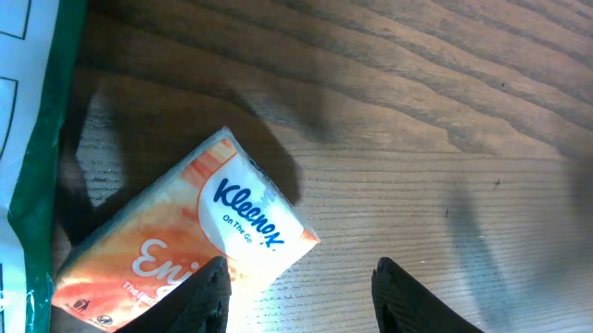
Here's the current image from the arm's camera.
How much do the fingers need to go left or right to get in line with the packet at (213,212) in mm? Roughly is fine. 25 mm to the left
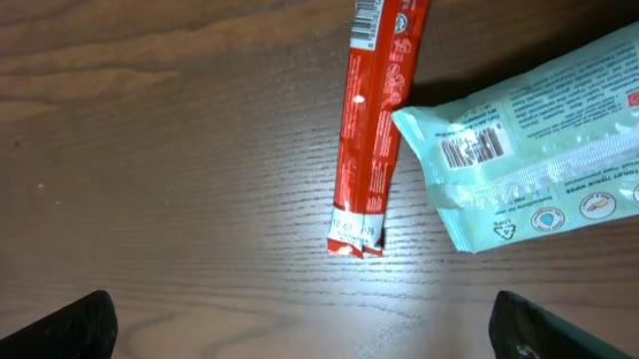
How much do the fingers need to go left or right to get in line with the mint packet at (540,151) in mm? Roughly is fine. 98 mm to the right
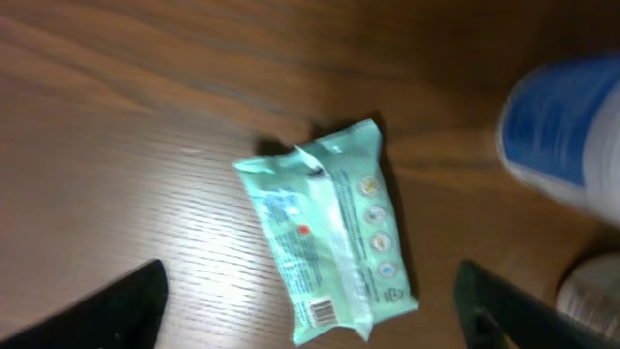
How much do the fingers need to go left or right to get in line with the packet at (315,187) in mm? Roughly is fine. 4 mm to the right
